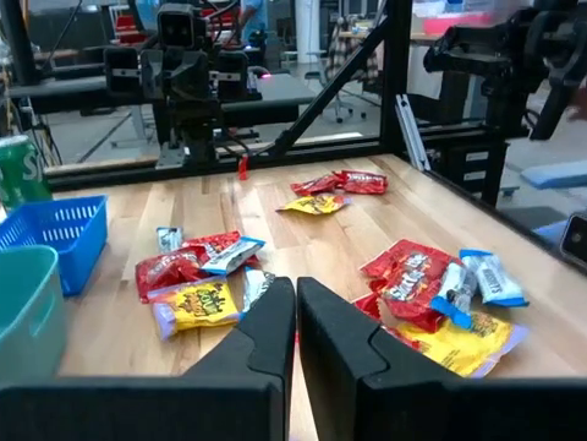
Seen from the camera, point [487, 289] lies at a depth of 35.1 centimetres.
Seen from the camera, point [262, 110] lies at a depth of 101.7 centimetres.
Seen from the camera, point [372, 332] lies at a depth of 7.4 centimetres.
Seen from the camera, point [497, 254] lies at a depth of 43.2 centimetres.
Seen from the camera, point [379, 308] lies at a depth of 34.8 centimetres.
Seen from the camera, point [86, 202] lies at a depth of 48.3 centimetres.
